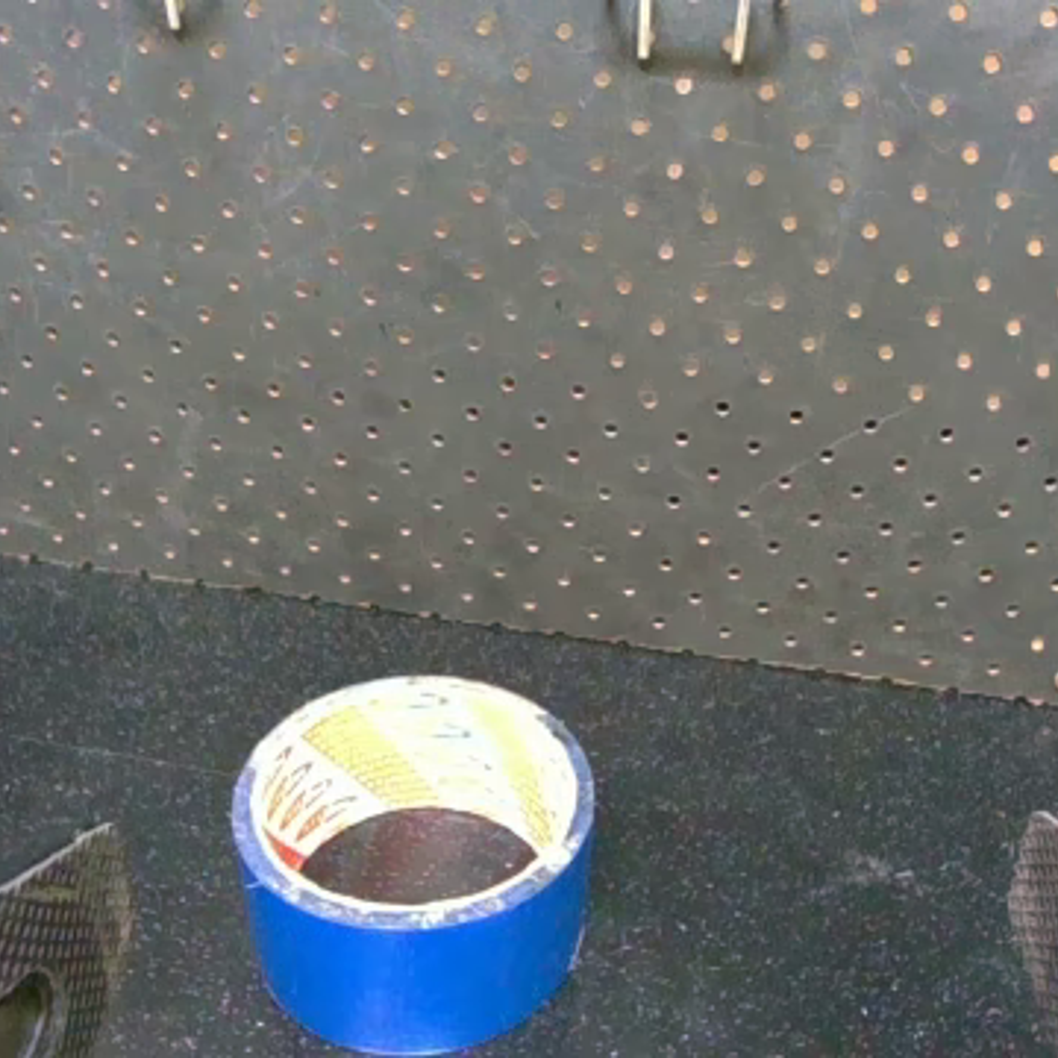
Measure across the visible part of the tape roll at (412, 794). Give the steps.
Actual size ≈ 8.1 cm
Edge pixels: (242, 865), (586, 865)
Size in pixels = 586 - 242 = 344 px
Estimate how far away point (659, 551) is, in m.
0.376
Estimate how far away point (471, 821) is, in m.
0.292
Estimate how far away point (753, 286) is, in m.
0.324
